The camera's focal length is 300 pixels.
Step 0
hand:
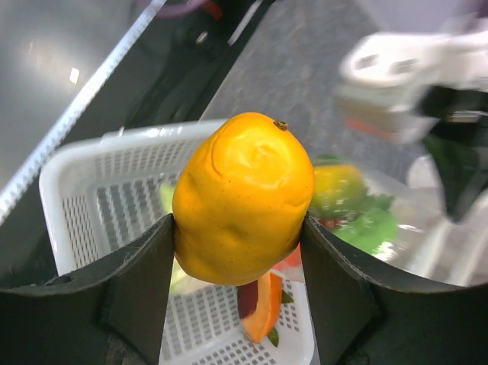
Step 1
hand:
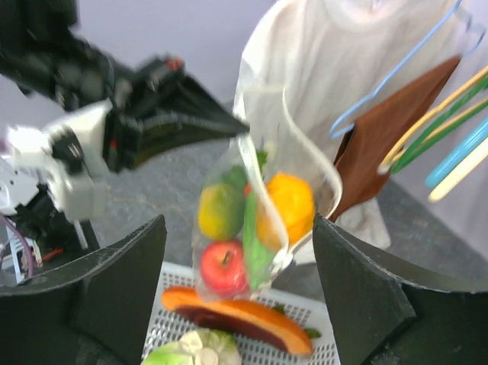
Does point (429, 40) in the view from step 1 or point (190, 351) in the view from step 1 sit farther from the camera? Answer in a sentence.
Ranking point (429, 40) in the view from step 1 and point (190, 351) in the view from step 1 by depth, the farther comes out as point (429, 40) in the view from step 1.
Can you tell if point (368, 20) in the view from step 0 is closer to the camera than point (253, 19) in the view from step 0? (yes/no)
no
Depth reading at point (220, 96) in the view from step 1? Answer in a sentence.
The depth of point (220, 96) in the view from step 1 is 101.2 cm.
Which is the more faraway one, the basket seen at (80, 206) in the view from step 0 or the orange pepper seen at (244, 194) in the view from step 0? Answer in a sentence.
For the basket seen at (80, 206) in the view from step 0 versus the orange pepper seen at (244, 194) in the view from step 0, the deeper object is the basket.
